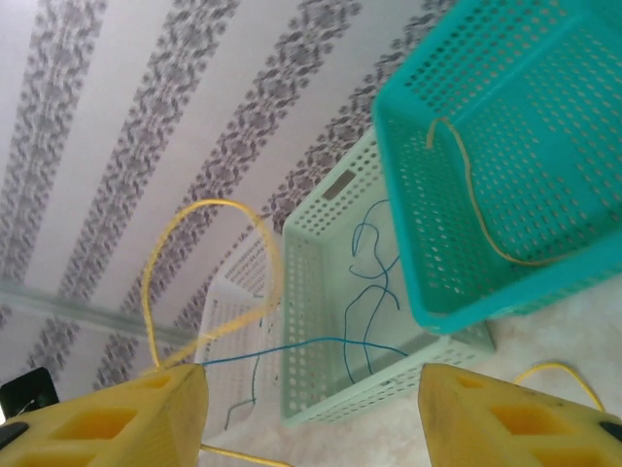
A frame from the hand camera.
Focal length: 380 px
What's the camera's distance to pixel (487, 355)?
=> Around 34.7 centimeters
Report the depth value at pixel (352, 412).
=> Around 44.2 centimeters
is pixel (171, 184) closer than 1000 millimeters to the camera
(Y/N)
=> Y
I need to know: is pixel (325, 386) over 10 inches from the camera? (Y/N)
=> Y
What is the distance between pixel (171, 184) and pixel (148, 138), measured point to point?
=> Around 9.3 centimeters
